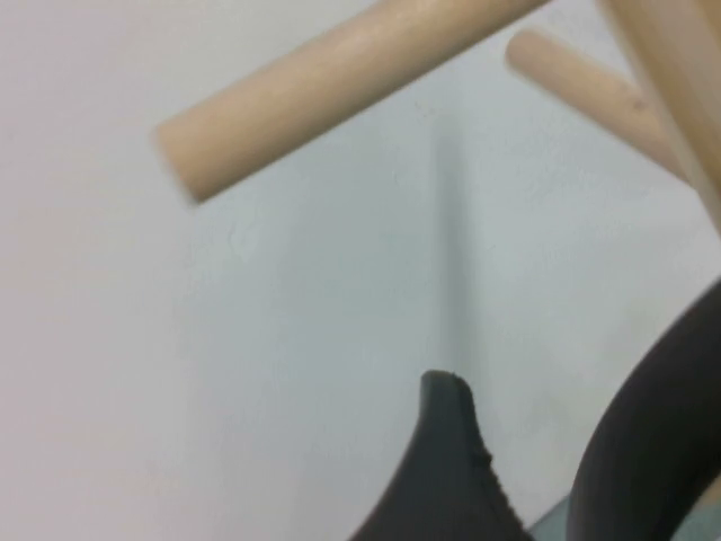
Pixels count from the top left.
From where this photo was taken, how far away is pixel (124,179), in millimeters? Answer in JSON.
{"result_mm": 191}
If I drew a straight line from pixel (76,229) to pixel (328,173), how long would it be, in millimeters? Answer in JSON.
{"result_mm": 73}
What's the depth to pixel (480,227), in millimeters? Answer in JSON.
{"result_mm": 223}
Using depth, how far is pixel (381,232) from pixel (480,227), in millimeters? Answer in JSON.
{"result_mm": 34}
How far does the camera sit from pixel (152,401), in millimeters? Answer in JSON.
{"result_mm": 207}
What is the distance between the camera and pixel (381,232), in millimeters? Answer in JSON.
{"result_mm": 215}
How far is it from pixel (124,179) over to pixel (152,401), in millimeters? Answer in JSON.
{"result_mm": 67}
